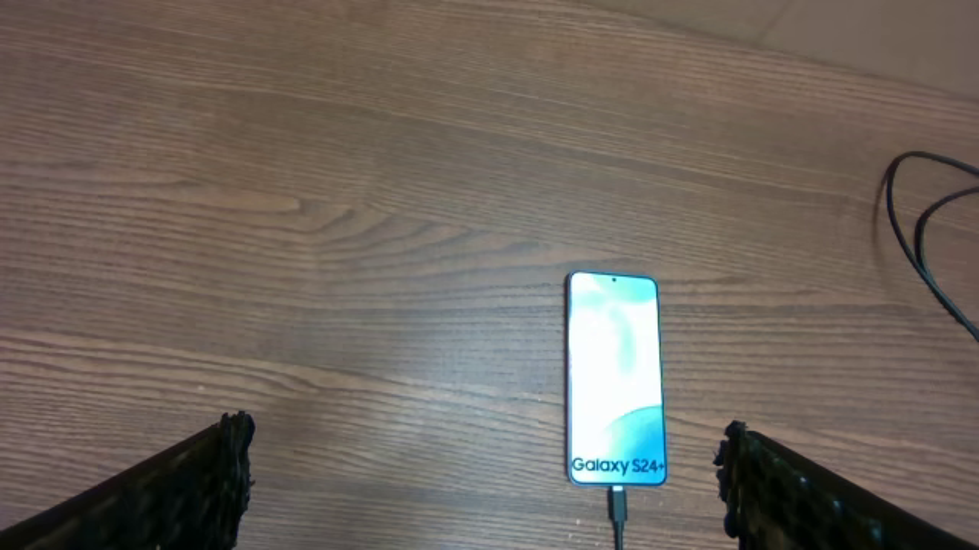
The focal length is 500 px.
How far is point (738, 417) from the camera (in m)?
0.391
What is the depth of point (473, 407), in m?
0.357
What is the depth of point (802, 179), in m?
0.468
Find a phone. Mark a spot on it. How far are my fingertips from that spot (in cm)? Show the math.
Where the fingertips would meet: pixel (485, 451), depth ~ 9.5 cm
Phone: pixel (617, 417), depth ~ 36.5 cm
Forward = object depth - fingertip depth = 36.5 - 9.5 = 27.0 cm
Right of the fingertips ~ 9.4 cm
Down from the fingertips ~ 7.1 cm
Straight-line distance = sqrt(forward**2 + right**2 + down**2) = sqrt(27.0**2 + 9.4**2 + 7.1**2) = 29.5 cm
